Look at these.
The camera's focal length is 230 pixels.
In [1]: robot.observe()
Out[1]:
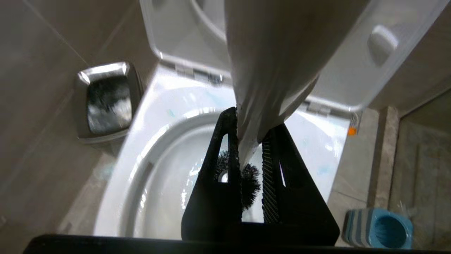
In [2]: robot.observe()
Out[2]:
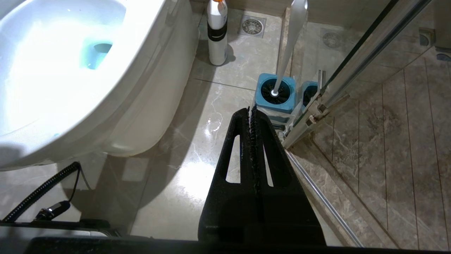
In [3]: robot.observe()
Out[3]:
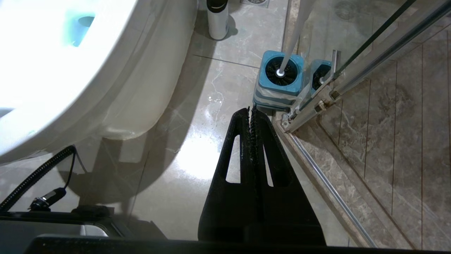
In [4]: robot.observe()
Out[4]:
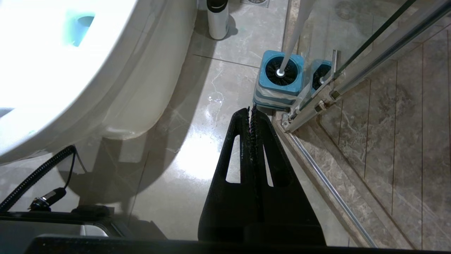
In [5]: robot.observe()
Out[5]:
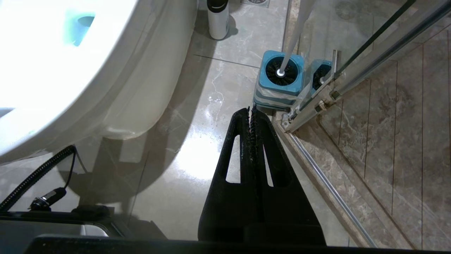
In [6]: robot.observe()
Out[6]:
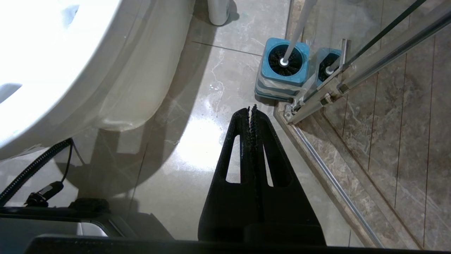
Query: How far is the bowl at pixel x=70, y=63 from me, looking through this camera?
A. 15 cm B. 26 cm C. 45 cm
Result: B. 26 cm
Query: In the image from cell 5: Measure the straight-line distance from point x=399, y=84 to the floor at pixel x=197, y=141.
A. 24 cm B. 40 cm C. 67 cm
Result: C. 67 cm
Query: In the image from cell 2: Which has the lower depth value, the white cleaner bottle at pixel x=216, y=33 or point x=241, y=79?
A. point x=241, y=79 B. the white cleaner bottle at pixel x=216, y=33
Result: B. the white cleaner bottle at pixel x=216, y=33
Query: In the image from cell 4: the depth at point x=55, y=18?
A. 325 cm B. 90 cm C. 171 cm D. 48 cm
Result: D. 48 cm
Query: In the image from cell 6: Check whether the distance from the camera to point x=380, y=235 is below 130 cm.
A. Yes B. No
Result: A. Yes
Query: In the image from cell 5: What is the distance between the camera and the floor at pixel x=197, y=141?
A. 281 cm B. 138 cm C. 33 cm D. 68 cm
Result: D. 68 cm
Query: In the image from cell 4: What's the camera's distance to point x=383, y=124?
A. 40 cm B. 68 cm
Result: B. 68 cm
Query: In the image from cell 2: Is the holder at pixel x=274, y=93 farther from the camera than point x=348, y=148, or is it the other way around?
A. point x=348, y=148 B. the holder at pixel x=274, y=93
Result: A. point x=348, y=148
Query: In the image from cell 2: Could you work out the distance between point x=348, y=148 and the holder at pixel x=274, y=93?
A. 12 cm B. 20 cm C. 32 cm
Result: C. 32 cm
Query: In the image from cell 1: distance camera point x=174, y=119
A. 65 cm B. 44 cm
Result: B. 44 cm
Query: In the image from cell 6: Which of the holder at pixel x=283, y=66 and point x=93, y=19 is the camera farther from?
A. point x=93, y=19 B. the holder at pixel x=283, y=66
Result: B. the holder at pixel x=283, y=66
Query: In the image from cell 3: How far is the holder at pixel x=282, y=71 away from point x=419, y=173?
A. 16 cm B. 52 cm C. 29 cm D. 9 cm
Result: B. 52 cm
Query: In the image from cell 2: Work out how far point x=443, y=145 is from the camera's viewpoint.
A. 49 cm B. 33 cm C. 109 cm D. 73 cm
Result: D. 73 cm
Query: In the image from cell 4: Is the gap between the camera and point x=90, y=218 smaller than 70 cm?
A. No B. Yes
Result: B. Yes
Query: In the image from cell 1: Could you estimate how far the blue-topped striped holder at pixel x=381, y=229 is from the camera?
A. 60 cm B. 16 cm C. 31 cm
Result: A. 60 cm
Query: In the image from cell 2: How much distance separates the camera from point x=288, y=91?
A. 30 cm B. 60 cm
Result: B. 60 cm
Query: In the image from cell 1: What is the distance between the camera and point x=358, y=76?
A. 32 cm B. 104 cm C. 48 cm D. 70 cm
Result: A. 32 cm
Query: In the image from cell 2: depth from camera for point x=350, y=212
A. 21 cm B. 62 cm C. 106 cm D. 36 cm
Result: B. 62 cm
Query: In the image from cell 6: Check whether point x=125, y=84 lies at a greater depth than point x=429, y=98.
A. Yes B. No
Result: B. No
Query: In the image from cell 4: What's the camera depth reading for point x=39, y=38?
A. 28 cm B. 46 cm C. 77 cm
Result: B. 46 cm
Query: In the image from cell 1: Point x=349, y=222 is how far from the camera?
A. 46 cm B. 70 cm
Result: B. 70 cm
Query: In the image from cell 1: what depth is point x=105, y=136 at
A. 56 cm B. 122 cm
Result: A. 56 cm
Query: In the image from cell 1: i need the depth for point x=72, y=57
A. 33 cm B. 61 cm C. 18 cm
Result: B. 61 cm
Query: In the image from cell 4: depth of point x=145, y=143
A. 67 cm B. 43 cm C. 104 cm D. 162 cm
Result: A. 67 cm
